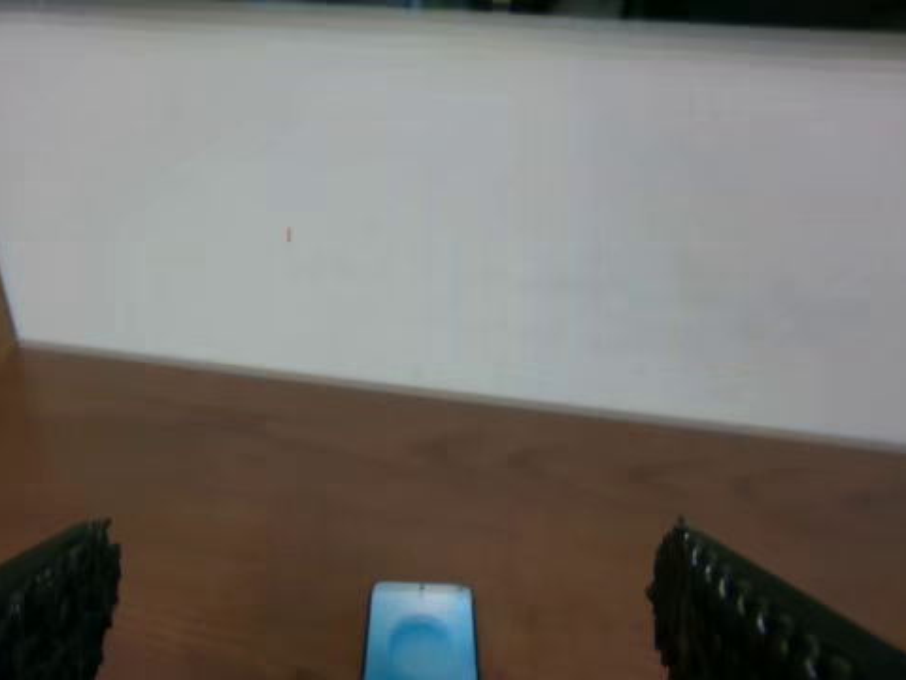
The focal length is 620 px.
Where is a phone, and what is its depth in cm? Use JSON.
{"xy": [421, 612], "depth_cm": 42.8}
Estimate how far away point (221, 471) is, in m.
0.556
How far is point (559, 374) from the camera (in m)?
0.659
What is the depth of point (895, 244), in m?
0.553
